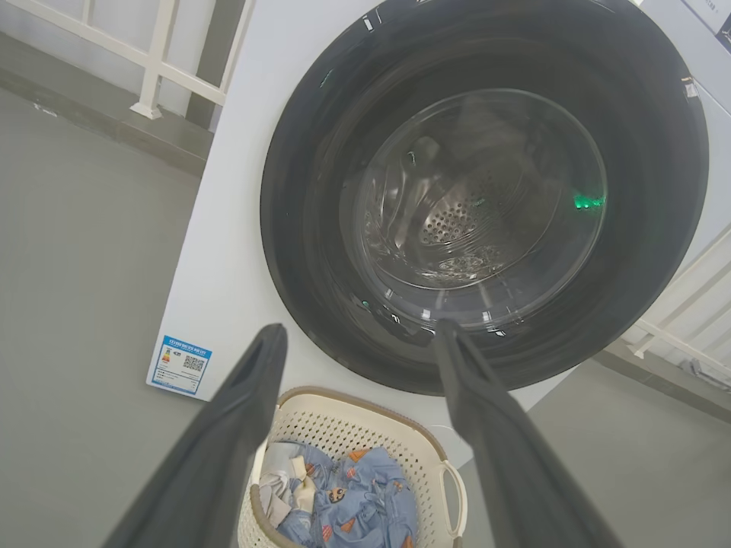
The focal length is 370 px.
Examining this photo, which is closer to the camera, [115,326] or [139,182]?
[115,326]

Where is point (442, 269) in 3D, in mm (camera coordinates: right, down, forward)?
(104, -6, 513)

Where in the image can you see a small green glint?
[588,201]

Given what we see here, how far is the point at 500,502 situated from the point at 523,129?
1.332 feet

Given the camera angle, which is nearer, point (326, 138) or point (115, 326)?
point (326, 138)

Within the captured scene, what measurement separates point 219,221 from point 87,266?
0.468 metres

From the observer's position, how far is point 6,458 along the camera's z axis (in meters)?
0.429

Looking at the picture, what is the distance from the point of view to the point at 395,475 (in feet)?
1.946

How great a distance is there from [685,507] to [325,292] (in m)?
1.283

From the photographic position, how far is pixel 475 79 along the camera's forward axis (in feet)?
1.145

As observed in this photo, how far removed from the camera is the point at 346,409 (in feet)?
1.928

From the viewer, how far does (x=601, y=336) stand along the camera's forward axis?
47.5 centimetres

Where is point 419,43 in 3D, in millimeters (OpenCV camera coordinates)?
(45, -194, 309)

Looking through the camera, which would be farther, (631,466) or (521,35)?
(631,466)

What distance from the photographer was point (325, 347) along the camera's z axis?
489mm

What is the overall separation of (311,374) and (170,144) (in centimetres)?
82.5

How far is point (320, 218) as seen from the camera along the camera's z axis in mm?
412

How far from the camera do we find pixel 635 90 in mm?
329
